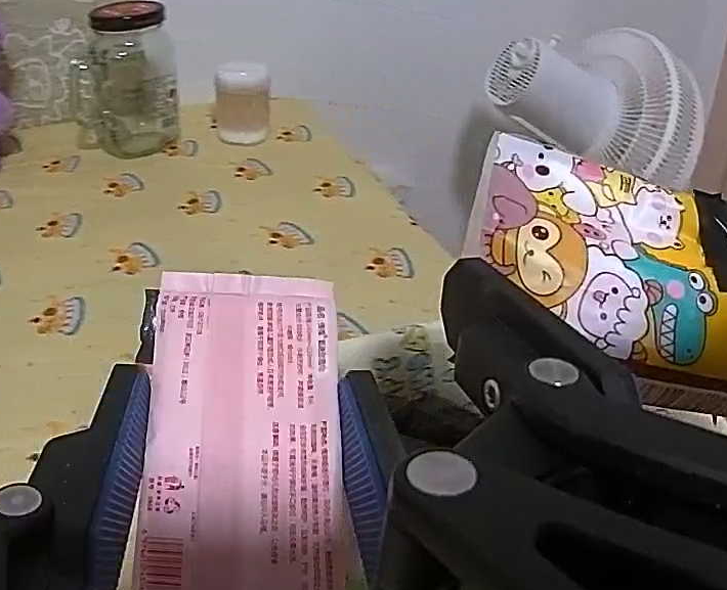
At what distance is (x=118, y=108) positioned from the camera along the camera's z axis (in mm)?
531

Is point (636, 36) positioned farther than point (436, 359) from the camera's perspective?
Yes

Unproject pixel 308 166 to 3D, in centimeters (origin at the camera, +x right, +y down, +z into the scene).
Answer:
(-5.0, -11.9, 57.5)

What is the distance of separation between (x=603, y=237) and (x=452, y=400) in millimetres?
155

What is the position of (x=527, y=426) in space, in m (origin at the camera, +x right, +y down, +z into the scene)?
(0.022, 0.017, 0.079)

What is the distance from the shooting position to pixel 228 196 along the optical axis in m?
0.517

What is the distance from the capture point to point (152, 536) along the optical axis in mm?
101

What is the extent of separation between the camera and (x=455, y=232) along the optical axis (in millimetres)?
1000

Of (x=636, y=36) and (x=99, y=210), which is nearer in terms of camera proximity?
(x=99, y=210)

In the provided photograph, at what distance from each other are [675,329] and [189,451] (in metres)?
0.097

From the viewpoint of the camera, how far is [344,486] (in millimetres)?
111

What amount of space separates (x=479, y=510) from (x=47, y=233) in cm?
47.5

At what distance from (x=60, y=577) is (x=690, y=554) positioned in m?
0.067

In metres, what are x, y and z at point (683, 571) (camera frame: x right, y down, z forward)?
(0.030, 0.026, 0.049)

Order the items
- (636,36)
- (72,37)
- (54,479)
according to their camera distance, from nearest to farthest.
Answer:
(54,479) < (72,37) < (636,36)

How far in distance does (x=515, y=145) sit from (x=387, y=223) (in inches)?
14.60

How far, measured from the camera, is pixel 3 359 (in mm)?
343

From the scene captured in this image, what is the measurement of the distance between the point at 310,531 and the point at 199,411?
0.031 meters

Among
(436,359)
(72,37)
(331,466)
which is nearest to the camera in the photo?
(331,466)

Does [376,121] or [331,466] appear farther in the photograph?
[376,121]

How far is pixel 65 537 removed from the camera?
0.219ft

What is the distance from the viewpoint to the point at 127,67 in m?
0.512

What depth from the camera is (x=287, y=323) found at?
0.424ft
